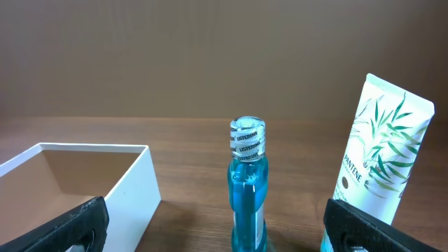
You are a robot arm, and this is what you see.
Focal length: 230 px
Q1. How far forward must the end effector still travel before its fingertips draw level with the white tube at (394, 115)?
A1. Looks like 6.6 cm.

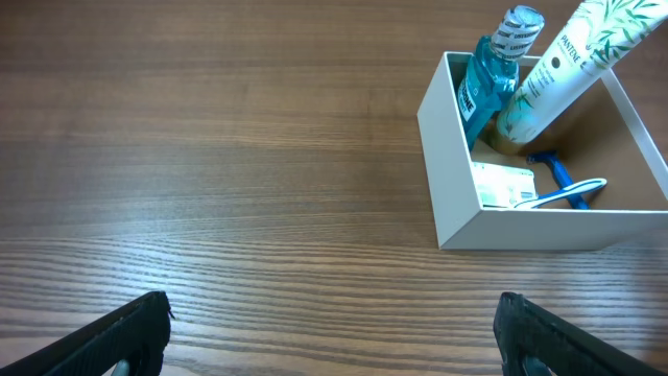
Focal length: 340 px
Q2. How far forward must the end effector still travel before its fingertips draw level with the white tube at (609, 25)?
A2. Looks like 23.6 cm.

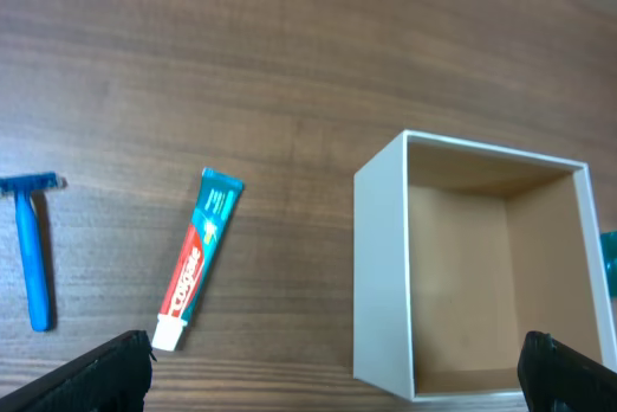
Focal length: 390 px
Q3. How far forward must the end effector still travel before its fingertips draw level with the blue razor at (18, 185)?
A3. Looks like 18.4 cm.

